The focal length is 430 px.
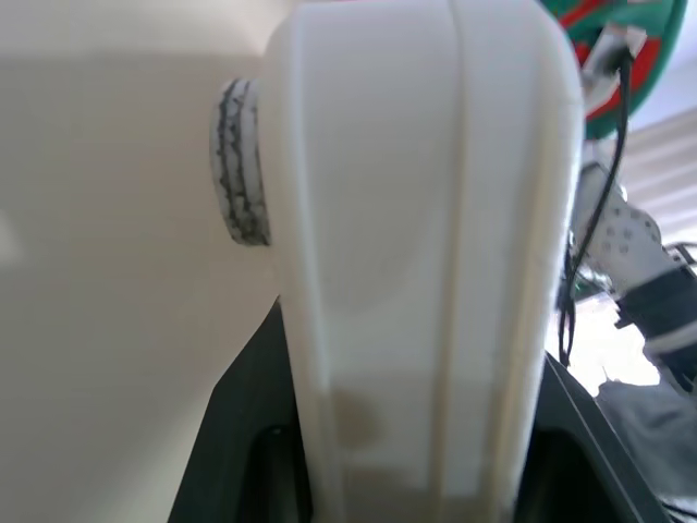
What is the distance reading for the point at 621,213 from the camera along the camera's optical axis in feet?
1.031

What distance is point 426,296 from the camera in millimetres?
56

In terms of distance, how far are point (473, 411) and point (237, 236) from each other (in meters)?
0.043

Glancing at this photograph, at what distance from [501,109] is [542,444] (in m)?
0.047

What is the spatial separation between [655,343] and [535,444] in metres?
0.328

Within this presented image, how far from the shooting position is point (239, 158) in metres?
0.064

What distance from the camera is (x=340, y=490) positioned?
62mm

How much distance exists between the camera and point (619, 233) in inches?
12.34

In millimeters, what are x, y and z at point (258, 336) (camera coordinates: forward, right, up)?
(73, -15, -12)

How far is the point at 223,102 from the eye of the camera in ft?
0.216

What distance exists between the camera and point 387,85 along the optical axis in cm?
5.3

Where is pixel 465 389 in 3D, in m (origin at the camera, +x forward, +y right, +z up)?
(0.057, 0.016, -0.017)

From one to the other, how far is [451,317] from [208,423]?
0.037 meters

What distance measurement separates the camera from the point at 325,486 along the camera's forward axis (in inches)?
2.43

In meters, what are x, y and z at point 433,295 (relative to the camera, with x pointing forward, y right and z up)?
(0.056, 0.011, -0.004)

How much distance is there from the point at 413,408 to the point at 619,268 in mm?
322

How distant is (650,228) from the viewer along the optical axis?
0.312 meters
